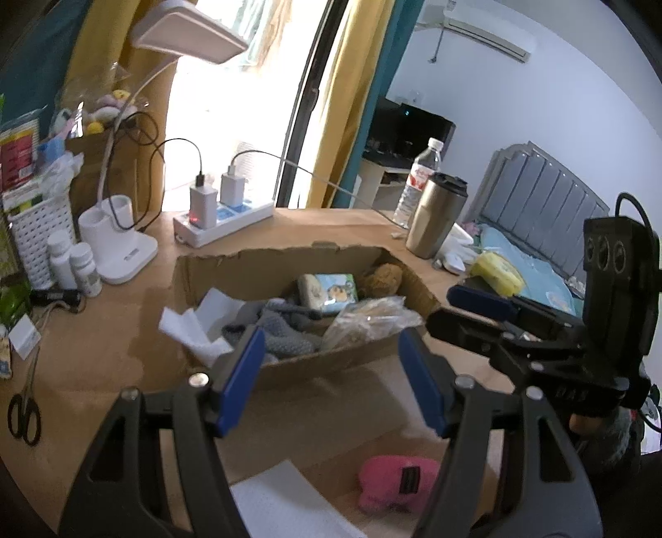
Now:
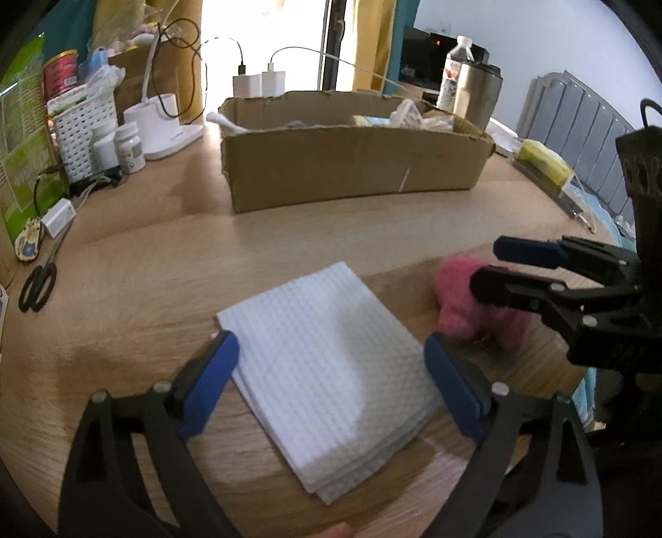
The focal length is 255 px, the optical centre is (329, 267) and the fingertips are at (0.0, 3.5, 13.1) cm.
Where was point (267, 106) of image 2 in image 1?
[219, 265]
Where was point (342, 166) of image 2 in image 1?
[288, 374]
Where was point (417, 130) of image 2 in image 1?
[362, 344]
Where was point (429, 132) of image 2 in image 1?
[374, 341]
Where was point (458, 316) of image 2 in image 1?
[373, 502]
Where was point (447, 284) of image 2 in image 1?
[367, 481]
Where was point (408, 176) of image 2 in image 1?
[351, 361]
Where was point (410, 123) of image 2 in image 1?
[355, 336]
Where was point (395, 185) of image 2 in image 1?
[337, 368]
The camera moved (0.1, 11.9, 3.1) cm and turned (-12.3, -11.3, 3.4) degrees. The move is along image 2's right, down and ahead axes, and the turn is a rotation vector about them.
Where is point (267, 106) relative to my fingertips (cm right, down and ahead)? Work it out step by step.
Same point in image 1: (219, 265)
Lens distortion: too large to triangulate
Depth ~ 22.1 cm
Right of the camera ~ -6.5 cm
Down from the camera ~ -16.9 cm
From the fingertips = (right, down, depth) - fingertips = (-6.5, -16.9, 22.1) - (0.0, 3.5, 13.1) = (-6.5, -20.4, 9.0) cm
Between the fingers? no
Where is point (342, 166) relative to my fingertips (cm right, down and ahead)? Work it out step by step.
Same point in image 1: (288, 374)
Lens distortion: too large to triangulate
Depth ~ 17.7 cm
Right of the camera ~ 1.0 cm
Down from the camera ~ -7.4 cm
From the fingertips = (right, down, depth) - fingertips = (1.0, -7.4, 17.7) - (0.0, 3.5, 13.1) = (1.0, -10.9, 4.6) cm
Between the fingers? no
